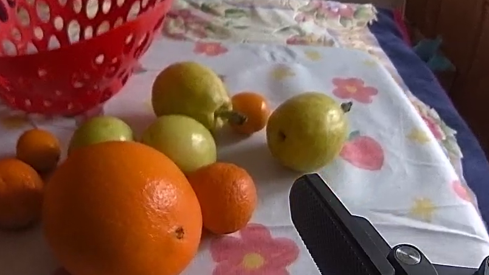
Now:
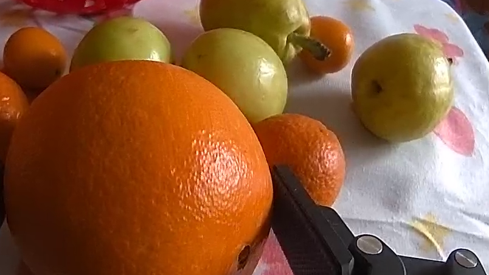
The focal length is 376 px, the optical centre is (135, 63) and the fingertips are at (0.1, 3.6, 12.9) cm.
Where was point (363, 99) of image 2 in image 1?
[274, 145]
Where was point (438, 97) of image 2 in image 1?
[329, 132]
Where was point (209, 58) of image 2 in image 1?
[157, 136]
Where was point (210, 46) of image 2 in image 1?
[158, 129]
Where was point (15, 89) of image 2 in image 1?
[32, 171]
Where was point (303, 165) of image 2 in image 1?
[222, 190]
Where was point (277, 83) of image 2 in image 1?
[205, 146]
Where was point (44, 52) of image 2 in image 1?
[45, 145]
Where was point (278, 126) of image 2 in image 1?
[204, 170]
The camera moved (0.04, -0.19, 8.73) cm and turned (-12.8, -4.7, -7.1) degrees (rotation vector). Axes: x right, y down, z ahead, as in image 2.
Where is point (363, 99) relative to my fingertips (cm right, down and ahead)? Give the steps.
Match in image 1: (274, 145)
Lens distortion: too large to triangulate
Estimated depth ≈ 16.5 cm
Right of the camera ≈ 11.6 cm
Down from the camera ≈ 1.8 cm
From the fingertips = (right, down, depth) - fingertips = (11.6, 1.8, 16.5) - (0.1, 3.6, 12.9) = (11.5, -1.8, 3.6) cm
Would closing now pinch that exact spot? no
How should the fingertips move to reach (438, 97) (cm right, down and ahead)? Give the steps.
Match in image 1: (329, 132)
Lens distortion: too large to triangulate
Estimated depth ≈ 13.7 cm
Right of the camera ≈ 14.6 cm
Down from the camera ≈ 1.6 cm
From the fingertips = (right, down, depth) - fingertips = (14.6, 1.6, 13.7) - (0.1, 3.6, 12.9) = (14.5, -2.0, 0.8) cm
Would closing now pinch that exact spot? no
